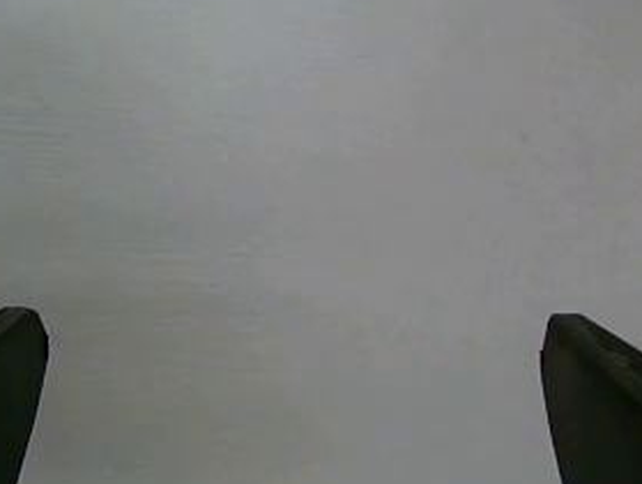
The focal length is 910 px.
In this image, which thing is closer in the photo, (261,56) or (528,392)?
(261,56)

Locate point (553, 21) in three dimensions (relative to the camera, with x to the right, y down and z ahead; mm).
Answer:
(106, -101, 412)

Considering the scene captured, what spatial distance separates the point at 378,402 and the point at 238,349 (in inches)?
3.03

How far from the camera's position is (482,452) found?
0.464 m

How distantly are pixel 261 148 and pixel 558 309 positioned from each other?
175 mm

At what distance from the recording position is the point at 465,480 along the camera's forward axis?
18.31 inches

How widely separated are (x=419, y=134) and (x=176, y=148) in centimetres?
11.0

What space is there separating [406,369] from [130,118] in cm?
17.7

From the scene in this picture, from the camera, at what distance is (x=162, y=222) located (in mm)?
385

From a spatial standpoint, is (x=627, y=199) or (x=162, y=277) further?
(x=627, y=199)

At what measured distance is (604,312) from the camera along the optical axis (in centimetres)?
46.3

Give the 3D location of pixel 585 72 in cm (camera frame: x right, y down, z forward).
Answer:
(12.5, -8.0, 42.4)

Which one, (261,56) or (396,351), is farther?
(396,351)

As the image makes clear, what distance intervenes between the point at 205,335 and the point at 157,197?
0.219 ft

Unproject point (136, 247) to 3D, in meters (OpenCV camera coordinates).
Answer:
(-0.078, 0.002, 0.384)

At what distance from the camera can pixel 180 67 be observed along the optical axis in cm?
37.0

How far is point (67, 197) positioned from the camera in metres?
0.371

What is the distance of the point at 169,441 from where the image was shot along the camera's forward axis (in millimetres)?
412

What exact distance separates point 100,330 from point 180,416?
56 millimetres

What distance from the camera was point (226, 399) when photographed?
41.5 centimetres

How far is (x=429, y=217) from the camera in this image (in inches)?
16.53
